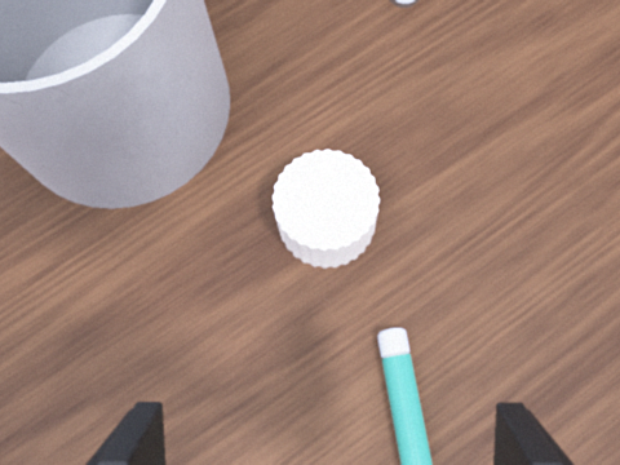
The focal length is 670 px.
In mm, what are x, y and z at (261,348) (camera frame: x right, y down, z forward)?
(-18, 43, 247)

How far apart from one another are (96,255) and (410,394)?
13.0 centimetres

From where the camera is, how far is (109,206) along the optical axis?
0.863ft

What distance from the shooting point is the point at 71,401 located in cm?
24.4

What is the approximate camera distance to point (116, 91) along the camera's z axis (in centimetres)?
19.4

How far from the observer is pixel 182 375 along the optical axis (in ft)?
0.80

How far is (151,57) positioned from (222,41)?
0.10m

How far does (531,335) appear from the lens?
9.63 inches

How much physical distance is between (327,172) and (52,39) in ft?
0.45

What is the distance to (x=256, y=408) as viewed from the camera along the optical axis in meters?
0.24

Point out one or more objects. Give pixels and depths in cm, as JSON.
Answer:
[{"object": "mug", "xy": [92, 110], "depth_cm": 19.6}, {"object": "cap", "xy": [326, 208], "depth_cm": 23.6}]

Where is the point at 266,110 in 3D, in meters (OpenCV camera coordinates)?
(-0.018, -0.050, 0.277)

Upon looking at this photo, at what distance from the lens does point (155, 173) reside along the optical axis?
247 millimetres

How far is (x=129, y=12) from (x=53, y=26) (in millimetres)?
32

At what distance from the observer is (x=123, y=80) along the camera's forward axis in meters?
0.19

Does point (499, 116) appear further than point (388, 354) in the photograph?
Yes
